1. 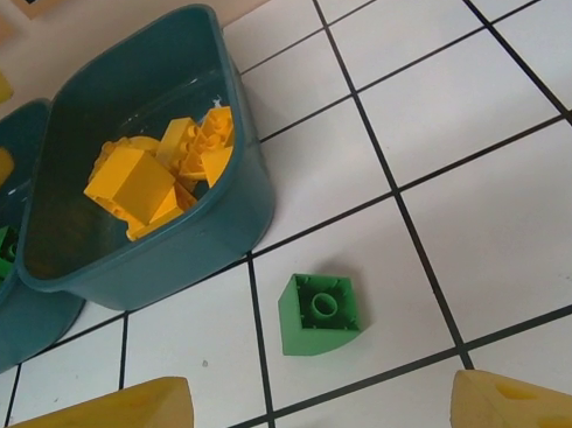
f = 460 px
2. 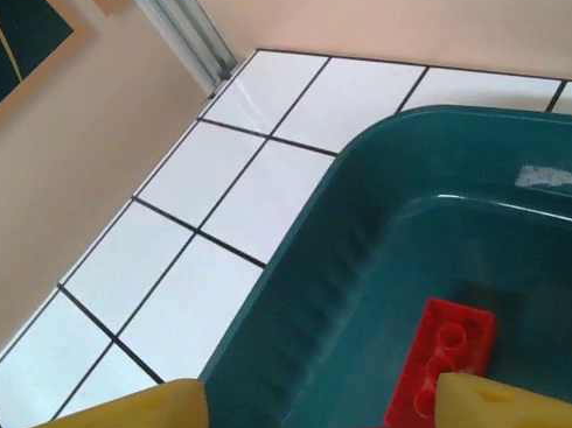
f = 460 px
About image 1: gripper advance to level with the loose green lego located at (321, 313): 124 mm.
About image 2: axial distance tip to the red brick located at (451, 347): 96 mm.
